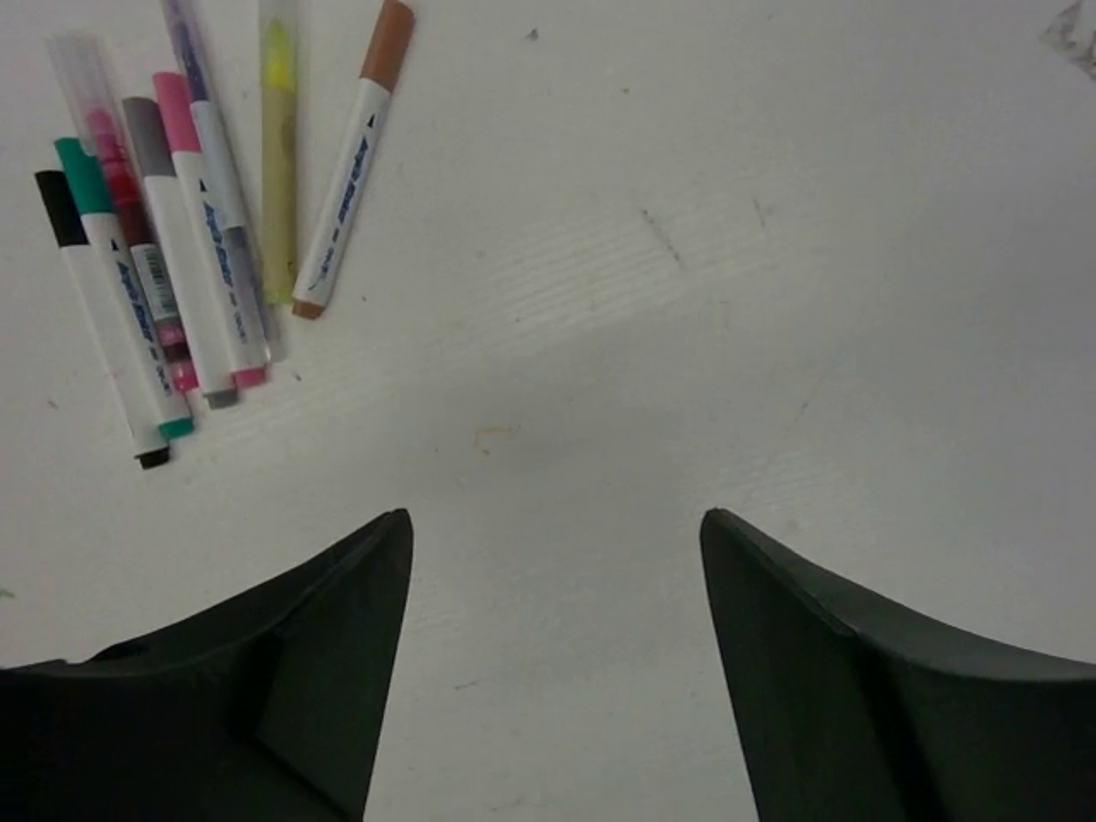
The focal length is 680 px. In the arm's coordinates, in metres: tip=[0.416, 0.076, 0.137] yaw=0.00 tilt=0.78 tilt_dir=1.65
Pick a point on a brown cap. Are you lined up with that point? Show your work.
Brown cap: at (394, 29)
Where the gripper would land if lowered straight down: (581, 437)
Gap right in the picture: about -0.070 m
Gap up in the picture: about 0.153 m
Picture right, in the arm's axes = (cos(yaw), sin(yaw)) = (cos(0.00), sin(0.00)) = (1.000, 0.000)
Picture up, in the arm's axes = (-sin(yaw), cos(yaw)) = (0.000, 1.000)
Move = gap right * picture right + gap up * picture up = -0.070 * (1.000, 0.000) + 0.153 * (0.000, 1.000) = (-0.070, 0.153) m
New position = tip + move = (0.416, 0.076) + (-0.070, 0.153) = (0.346, 0.229) m
Length of the move = sqrt((-0.070)^2 + 0.153^2) = 0.168 m
Lined up (within 0.02 m)? 0.168 >= 0.02, so no
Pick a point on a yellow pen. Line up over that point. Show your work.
Yellow pen: at (283, 103)
Where the gripper would land if lowered straight down: (581, 437)
Gap right in the picture: about -0.114 m
Gap up in the picture: about 0.128 m
Picture right, in the arm's axes = (cos(yaw), sin(yaw)) = (cos(0.00), sin(0.00)) = (1.000, 0.000)
Picture up, in the arm's axes = (-sin(yaw), cos(yaw)) = (0.000, 1.000)
Move = gap right * picture right + gap up * picture up = -0.114 * (1.000, 0.000) + 0.128 * (0.000, 1.000) = (-0.114, 0.128) m
New position = tip + move = (0.416, 0.076) + (-0.114, 0.128) = (0.302, 0.204) m
Length of the move = sqrt((-0.114)^2 + 0.128^2) = 0.171 m
Lined up to begin with (within 0.02 m)? 0.171 >= 0.02, so no
